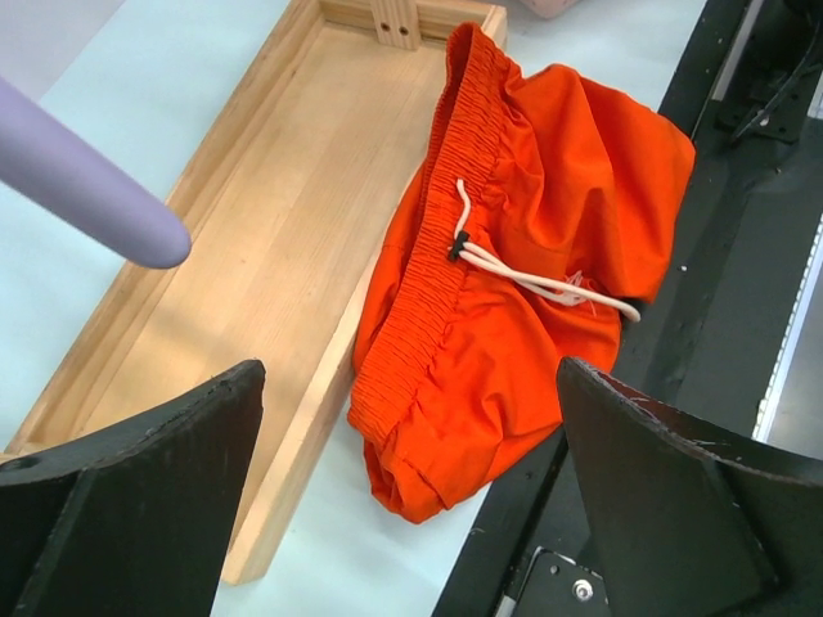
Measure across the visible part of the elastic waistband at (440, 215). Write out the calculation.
Physical size ≈ 33.1 cm
Endpoints: (379, 443), (489, 39)
Apparent size = √((489 - 379)² + (443 - 39)²) = 419 px
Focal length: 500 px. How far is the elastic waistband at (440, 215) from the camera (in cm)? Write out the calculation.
Distance = focal length · physical size / apparent size = 500 · 33.1 / 419 = 39.5 cm
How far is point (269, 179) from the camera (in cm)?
52.9
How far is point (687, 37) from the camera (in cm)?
51.8
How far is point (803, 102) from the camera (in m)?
0.461
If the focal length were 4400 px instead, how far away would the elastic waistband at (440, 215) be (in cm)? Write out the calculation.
Distance = focal length · physical size / apparent size = 4400 · 33.1 / 419 = 347.6 cm
